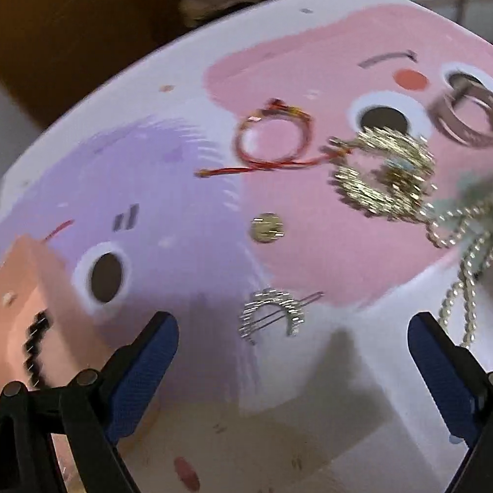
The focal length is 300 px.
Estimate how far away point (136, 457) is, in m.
0.14
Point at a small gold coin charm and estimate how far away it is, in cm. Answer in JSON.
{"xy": [268, 228], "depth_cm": 19.2}
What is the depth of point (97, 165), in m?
0.25
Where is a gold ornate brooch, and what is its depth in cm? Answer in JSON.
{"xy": [382, 176], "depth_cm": 19.4}
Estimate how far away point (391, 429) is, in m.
0.13
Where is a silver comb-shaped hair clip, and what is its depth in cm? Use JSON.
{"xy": [274, 315], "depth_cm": 16.8}
